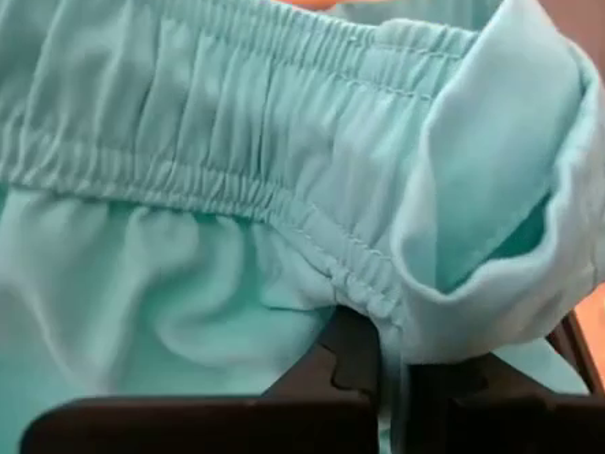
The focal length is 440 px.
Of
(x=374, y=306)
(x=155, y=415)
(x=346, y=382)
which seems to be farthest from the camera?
(x=374, y=306)

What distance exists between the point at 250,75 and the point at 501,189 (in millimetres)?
96

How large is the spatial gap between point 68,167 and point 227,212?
0.05 m

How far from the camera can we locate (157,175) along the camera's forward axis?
151mm

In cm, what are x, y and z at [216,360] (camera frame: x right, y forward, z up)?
(-2.6, 13.6, -4.0)

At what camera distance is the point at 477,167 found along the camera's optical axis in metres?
0.08

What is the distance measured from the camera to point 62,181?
14.9 centimetres

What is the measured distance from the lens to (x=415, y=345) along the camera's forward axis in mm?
70

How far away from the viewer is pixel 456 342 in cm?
6.9

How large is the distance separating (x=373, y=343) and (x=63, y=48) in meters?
0.14

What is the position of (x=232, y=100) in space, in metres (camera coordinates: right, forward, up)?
(-0.022, 0.147, 0.041)

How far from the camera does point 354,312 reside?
87mm

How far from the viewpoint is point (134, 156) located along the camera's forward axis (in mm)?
151

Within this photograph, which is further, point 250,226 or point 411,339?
point 250,226

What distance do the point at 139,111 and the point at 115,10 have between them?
35 millimetres

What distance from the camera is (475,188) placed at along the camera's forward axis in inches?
3.19

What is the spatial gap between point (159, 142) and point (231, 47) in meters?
0.04

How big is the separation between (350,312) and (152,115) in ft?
0.33

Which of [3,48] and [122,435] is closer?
[122,435]

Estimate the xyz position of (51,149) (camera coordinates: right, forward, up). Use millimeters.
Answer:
(-80, 148, 25)

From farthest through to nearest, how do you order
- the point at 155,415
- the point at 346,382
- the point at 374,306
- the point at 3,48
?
1. the point at 3,48
2. the point at 374,306
3. the point at 346,382
4. the point at 155,415

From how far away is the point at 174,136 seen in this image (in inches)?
5.92
